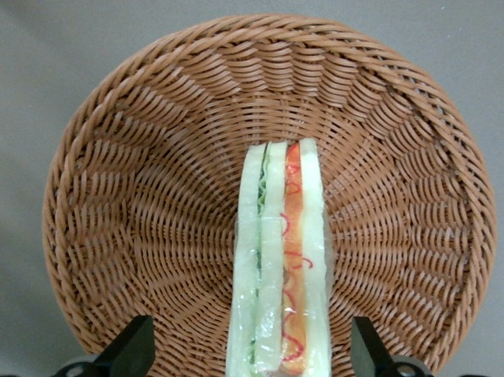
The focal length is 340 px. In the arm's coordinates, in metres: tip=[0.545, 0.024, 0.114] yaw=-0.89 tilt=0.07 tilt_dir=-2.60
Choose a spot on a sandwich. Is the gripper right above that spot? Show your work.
Sandwich: at (280, 274)
Going straight down, the gripper lands at: (255, 318)
Offset right in the image ≈ 0.012 m
Offset up in the image ≈ 0.017 m
Image right, in the arm's axes = (cos(yaw), sin(yaw)) = (cos(-0.89), sin(-0.89)) = (0.629, -0.777)
Image up, in the arm's axes = (-sin(yaw), cos(yaw)) = (0.777, 0.629)
Move = offset right × image right + offset up × image up = 0.012 × (0.629, -0.777) + 0.017 × (0.777, 0.629) = (0.021, 0.001) m
New position = tip + move = (0.545, 0.024) + (0.021, 0.001) = (0.566, 0.025) m
Distance to move = √(0.021² + 0.001²) = 0.021 m
Lined up (within 0.02 m)? 0.021 ≥ 0.02, so no
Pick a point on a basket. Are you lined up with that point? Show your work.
Basket: at (130, 200)
Going straight down, the gripper lands at: (255, 318)
Offset right in the image ≈ -0.102 m
Offset up in the image ≈ 0.041 m
Image right, in the arm's axes = (cos(yaw), sin(yaw)) = (cos(-0.89), sin(-0.89)) = (0.629, -0.777)
Image up, in the arm's axes = (-sin(yaw), cos(yaw)) = (0.777, 0.629)
Move = offset right × image right + offset up × image up = -0.102 × (0.629, -0.777) + 0.041 × (0.777, 0.629) = (-0.032, 0.105) m
New position = tip + move = (0.545, 0.024) + (-0.032, 0.105) = (0.513, 0.129) m
Distance to move = √((-0.032)² + 0.105²) = 0.110 m
Lined up (within 0.02 m)? 0.110 ≥ 0.02, so no
